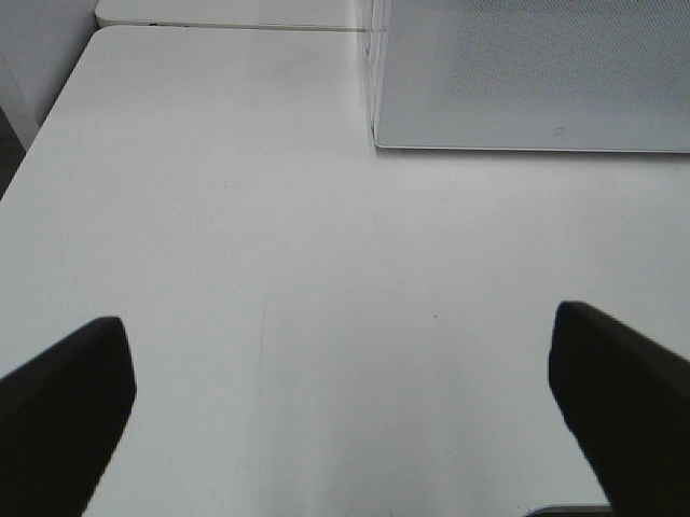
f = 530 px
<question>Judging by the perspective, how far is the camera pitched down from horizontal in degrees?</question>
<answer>52</answer>
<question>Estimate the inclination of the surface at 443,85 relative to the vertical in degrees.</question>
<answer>5</answer>
